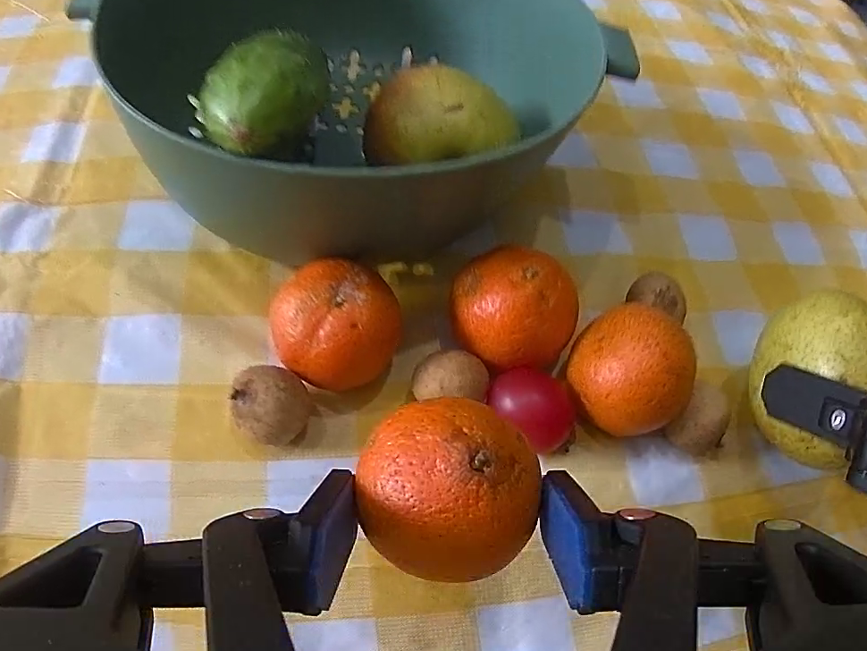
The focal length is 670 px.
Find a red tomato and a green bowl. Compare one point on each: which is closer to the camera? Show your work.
Red tomato: pixel (532, 407), depth ≈ 21.2 cm
Green bowl: pixel (345, 197), depth ≈ 18.3 cm
Comparison: 18.3 < 21.2
Closer to the camera: green bowl
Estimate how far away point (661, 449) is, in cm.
23.5
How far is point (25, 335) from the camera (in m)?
0.207
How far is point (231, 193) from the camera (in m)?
0.185
